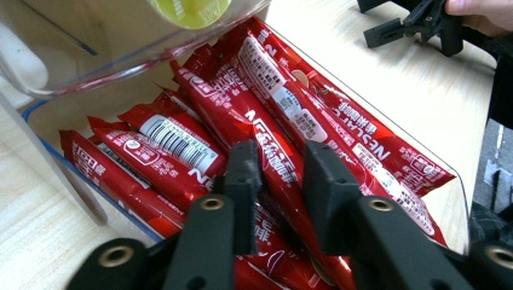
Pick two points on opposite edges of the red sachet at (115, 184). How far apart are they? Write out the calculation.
Real size ≈ 1.1 cm
Edge pixels: (108, 194), (129, 169)
Apparent size = sqrt((129 - 108)^2 + (194 - 169)^2) = 33 px
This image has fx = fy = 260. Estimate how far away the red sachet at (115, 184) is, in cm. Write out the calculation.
Depth = focal length * real size / apparent size = 260 * 1.1 / 33 = 8.7 cm
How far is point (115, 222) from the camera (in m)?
0.147
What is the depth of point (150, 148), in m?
0.097
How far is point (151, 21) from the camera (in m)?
0.077
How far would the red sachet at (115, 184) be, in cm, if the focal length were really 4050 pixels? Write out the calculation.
Depth = focal length * real size / apparent size = 4050 * 1.1 / 33 = 135.0 cm
